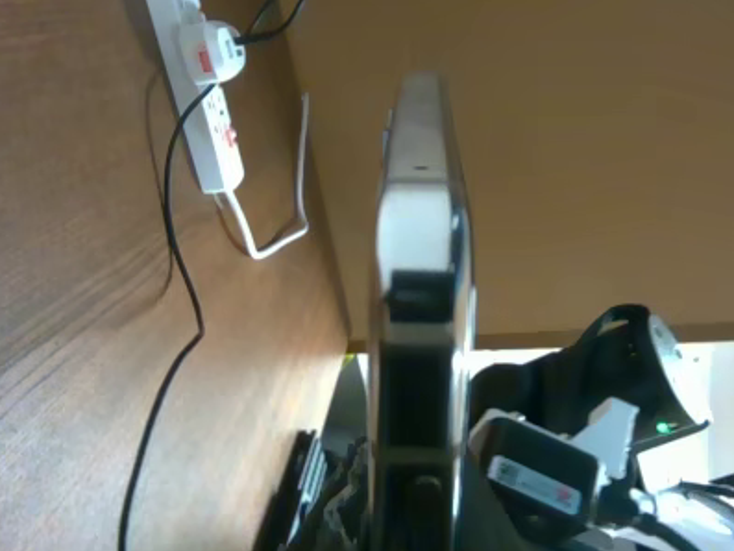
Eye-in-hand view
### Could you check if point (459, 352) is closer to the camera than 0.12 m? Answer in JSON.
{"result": true}

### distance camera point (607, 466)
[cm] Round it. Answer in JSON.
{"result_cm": 21}

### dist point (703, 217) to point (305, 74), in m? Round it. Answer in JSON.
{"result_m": 0.65}

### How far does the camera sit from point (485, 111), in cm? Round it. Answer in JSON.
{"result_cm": 88}

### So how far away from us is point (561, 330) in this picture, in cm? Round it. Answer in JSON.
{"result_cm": 101}

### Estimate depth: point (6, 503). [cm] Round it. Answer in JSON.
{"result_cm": 33}

